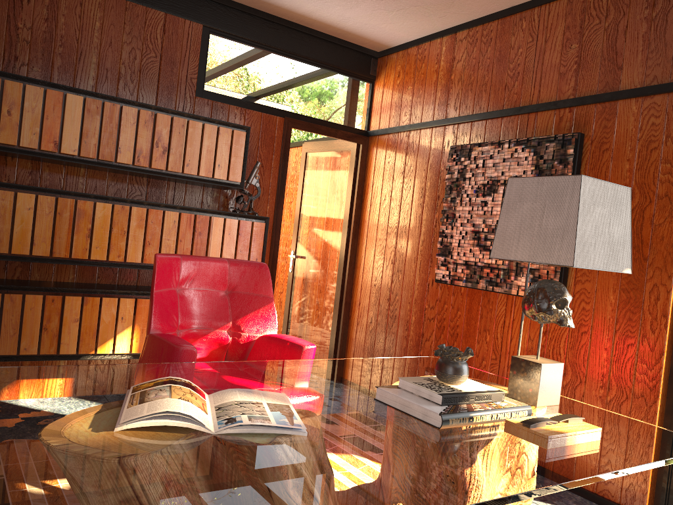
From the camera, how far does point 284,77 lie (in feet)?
13.4

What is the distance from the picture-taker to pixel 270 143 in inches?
159

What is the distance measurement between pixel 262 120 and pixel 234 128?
461 mm

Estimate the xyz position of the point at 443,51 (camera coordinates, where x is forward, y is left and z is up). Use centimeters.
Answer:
(390, -71, 134)

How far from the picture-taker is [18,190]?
295 cm

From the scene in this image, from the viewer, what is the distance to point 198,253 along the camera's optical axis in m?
3.48

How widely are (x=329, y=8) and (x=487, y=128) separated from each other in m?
1.28

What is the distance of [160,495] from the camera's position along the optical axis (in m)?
0.97

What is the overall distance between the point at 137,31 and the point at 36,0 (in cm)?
54

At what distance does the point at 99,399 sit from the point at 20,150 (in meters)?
2.01

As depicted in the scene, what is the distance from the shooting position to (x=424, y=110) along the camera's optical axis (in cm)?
400

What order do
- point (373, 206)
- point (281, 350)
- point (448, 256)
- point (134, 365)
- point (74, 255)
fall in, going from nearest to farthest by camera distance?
point (134, 365), point (281, 350), point (74, 255), point (448, 256), point (373, 206)

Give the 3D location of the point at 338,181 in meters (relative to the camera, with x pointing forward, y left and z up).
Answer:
(4.66, -0.01, 0.57)

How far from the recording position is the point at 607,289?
281cm

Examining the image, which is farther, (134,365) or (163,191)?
(163,191)

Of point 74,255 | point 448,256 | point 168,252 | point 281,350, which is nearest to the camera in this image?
point 281,350

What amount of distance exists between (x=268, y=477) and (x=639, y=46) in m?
2.70

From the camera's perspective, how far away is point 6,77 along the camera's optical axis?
2.89 metres

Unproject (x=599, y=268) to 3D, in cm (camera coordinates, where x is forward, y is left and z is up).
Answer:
(177, -80, -5)

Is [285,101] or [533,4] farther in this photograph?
[285,101]

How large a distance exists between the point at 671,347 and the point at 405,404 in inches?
63.7

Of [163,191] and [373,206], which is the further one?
[373,206]

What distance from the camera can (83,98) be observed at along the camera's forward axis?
10.0 feet
